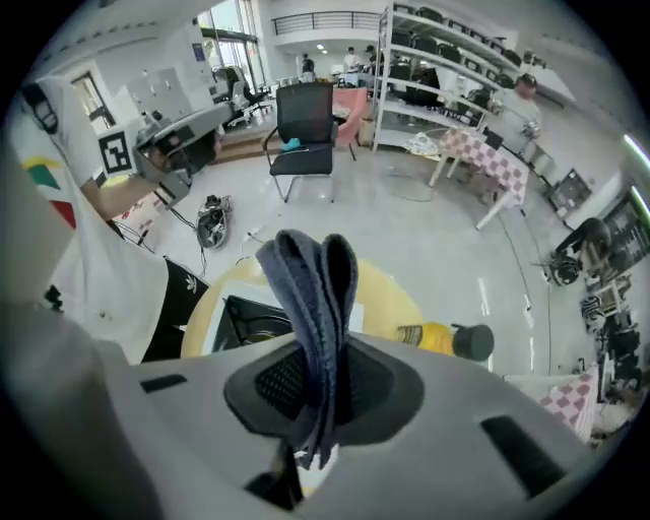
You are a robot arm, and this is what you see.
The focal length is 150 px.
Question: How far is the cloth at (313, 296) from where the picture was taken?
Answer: around 0.07 meters

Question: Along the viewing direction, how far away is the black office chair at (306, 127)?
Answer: around 1.08 meters

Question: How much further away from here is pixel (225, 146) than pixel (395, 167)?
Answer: around 0.33 meters

